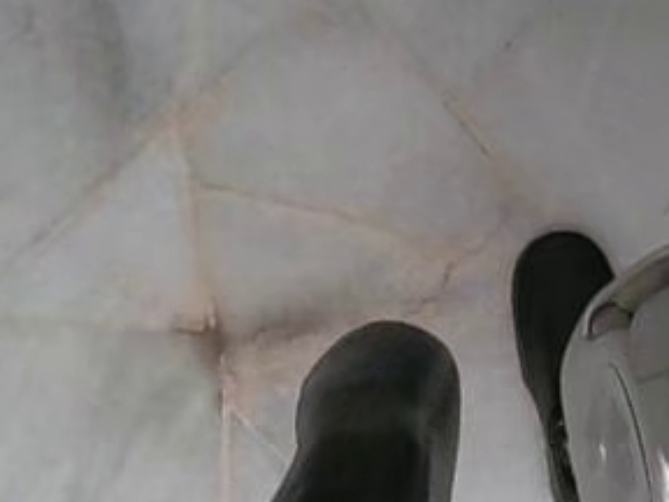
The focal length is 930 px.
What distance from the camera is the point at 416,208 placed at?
0.599 m

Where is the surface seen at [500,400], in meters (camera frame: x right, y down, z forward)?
(0.107, 0.096, 0.594)

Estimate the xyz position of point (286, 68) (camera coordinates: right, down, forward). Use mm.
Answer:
(-27, -112, 609)

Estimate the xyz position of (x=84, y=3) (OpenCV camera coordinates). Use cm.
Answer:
(-14.9, -15.0, 62.7)

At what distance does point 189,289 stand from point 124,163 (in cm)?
8.8

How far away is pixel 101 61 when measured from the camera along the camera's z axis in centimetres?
62.7

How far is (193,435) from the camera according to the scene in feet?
2.057

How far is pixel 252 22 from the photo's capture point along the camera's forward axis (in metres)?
0.611

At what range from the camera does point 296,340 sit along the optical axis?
614 mm

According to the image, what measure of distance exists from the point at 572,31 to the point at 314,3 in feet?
0.524

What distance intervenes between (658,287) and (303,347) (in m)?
0.327

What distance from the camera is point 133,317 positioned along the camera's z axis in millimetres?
631

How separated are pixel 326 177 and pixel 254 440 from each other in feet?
0.575

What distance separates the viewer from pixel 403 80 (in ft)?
1.963

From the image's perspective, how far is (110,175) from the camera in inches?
24.77

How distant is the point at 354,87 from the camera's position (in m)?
0.603

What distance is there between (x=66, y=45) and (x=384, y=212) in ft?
0.726

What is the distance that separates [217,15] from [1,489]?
336 mm
